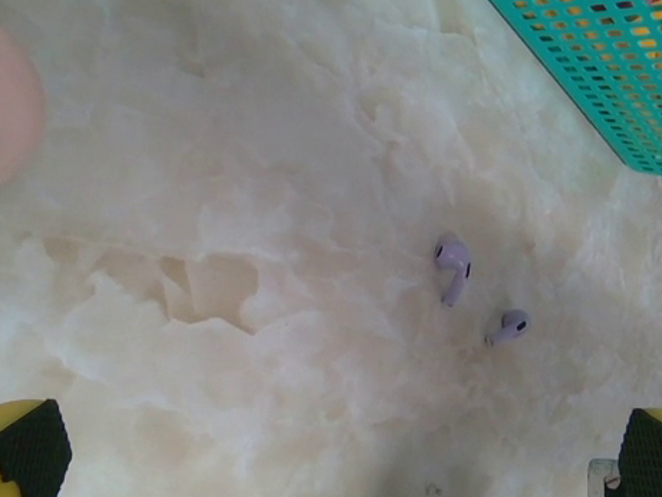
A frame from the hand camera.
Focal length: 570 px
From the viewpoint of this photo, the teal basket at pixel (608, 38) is 29.5 cm away.
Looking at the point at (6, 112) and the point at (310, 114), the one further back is the point at (310, 114).
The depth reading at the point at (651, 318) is 48.2 cm.
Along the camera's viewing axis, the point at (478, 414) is 31.0 cm out.
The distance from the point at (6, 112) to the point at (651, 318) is 50.3 cm.
